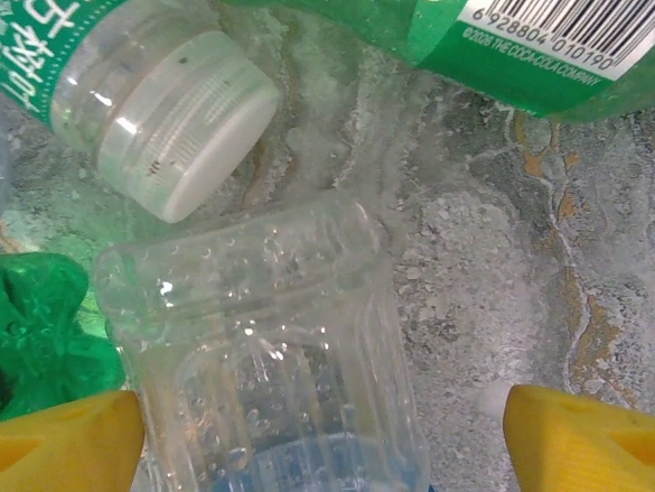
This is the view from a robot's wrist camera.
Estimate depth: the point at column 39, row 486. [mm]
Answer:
About 61 mm from the camera.
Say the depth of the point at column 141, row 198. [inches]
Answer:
Roughly 3.5 in.
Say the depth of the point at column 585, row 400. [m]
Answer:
The camera is 0.082 m from the point at column 585, row 400.
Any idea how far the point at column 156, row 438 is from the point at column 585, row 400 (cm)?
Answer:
Around 12.3 cm, point to point.
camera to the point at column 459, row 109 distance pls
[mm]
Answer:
Approximately 120 mm.
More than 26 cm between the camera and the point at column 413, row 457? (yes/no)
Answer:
No.
